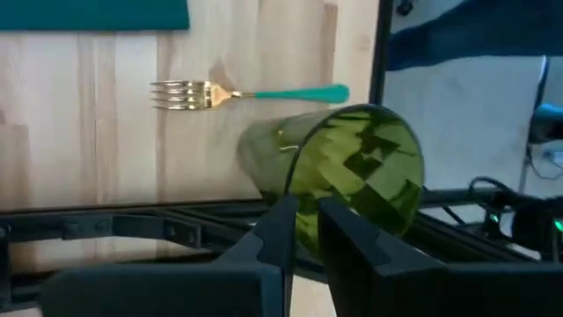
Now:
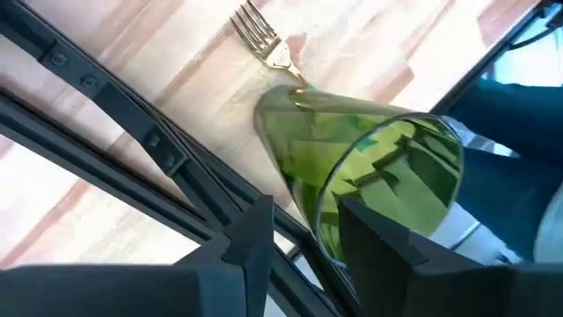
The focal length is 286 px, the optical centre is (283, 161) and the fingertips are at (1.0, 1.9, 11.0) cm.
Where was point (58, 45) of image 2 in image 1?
[65, 219]
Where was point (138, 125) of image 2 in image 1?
[153, 229]
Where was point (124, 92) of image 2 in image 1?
[128, 214]
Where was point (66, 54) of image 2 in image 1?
[74, 221]
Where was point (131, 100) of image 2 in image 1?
[136, 216]
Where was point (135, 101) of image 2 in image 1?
[140, 213]
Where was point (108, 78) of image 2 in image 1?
[111, 213]
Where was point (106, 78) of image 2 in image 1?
[110, 214]
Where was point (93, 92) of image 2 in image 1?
[109, 230]
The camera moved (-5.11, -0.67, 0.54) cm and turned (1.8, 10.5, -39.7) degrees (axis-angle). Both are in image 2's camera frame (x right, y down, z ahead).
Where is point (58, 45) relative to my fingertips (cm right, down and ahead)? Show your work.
In image 1: (65, 219)
Lens distortion: small
Corrected for the turn = (65, 219) rotated by (-1.8, -10.5, 39.7) degrees = (-15, 38)
Disparity in x = -15 − 58 = -73 px
Pixels from centre = -15 − 283 = -298 px
Depth = (focal length × move right − pixels from centre × move ahead) / disparity = (286 × (-5.11) − (-298) × 0.54) / (-73) = (-1461.46 − (-160.92)) / (-73) = -1300.54 / (-73) = 17.8 cm
Right of the camera ≈ -14.2 cm
Down from the camera ≈ -7.3 cm
From the fingertips = (right, down, depth) − fingertips = (-14.2, -7.3, 17.8) − (1.0, 1.9, 11.0) = (-15.2, -9.2, 6.8) cm
Between the fingers? no
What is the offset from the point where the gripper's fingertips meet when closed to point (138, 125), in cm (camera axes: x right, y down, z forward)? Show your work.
In image 1: (153, 229)
Lens distortion: small
Corrected for the turn = (153, 229) rotated by (-1.8, -10.5, 39.7) degrees = (67, 116)
Disparity in x = 67 − 138 = -71 px
Pixels from centre = 67 − 283 = -216 px
Depth = (focal length × move right − pixels from centre × move ahead) / disparity = (286 × (-5.11) − (-216) × 0.54) / (-71) = (-1461.46 − (-116.64)) / (-71) = -1344.82 / (-71) = 18.9 cm
Right of the camera = (x − centre x) × depth / focal length = (138 − 283) × 18.9 / 286 = -9.6 cm
Down from the camera = (y − centre y) × depth / focal length = (125 − 161) × 18.9 / 286 = -2.4 cm
From the fingertips = (right, down, depth) − fingertips = (-9.6, -2.4, 18.9) − (1.0, 1.9, 11.0) = (-10.6, -4.3, 7.9) cm
Between the fingers? no
